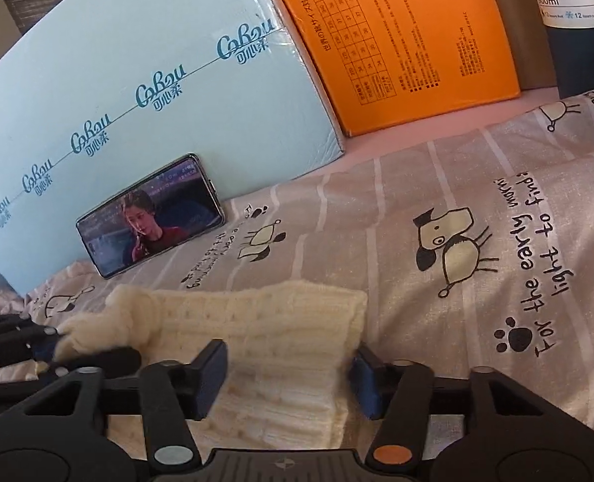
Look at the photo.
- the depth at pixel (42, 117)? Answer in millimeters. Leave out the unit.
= 298
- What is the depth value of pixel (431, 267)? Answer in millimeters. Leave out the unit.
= 169
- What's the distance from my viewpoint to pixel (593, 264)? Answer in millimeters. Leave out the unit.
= 127
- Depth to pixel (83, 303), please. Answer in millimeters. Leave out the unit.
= 321
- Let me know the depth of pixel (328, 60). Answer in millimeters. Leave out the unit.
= 349
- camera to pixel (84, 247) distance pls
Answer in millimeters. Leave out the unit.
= 362
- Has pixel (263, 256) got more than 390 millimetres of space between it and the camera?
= Nope.
